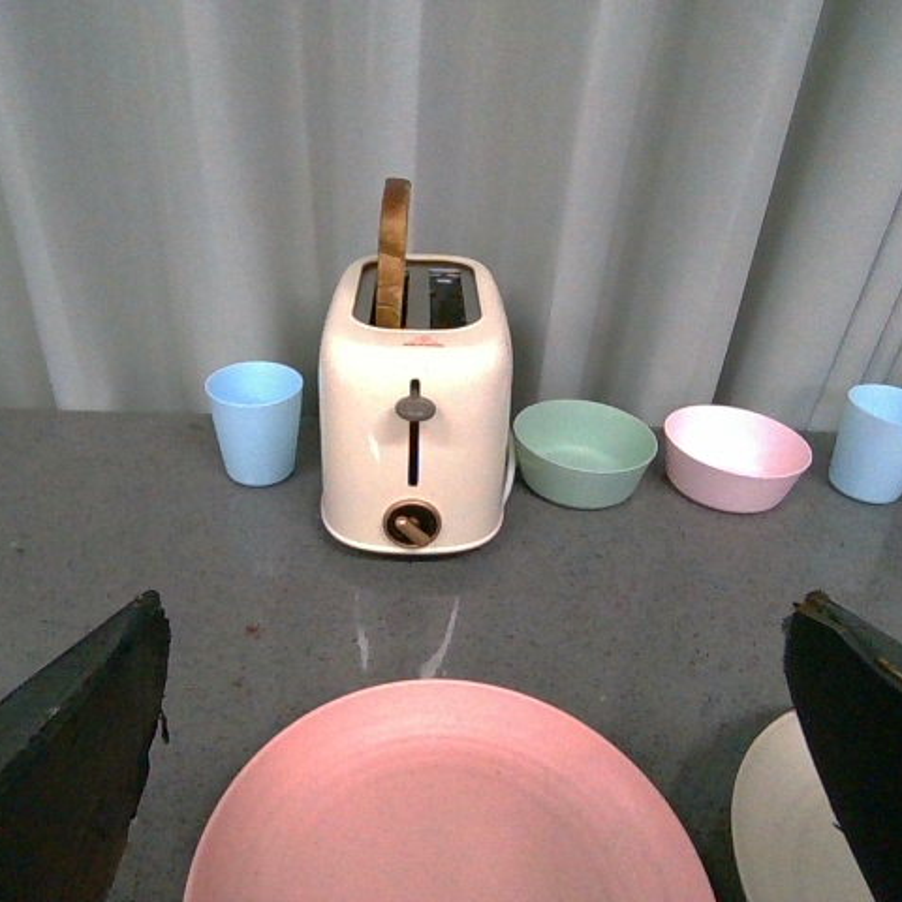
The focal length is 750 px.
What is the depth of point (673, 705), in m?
0.45
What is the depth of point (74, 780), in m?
0.08
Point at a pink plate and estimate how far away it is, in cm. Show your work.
Position in the image: (435, 790)
Edges: (228, 791), (656, 791)
Apparent span = 656 - 228 = 428 px
Real span ~ 21.0 cm
Distance = focal length * real span / apparent span = 750 * 21.0 / 428 = 36.8 cm
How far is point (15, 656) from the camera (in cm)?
46.0
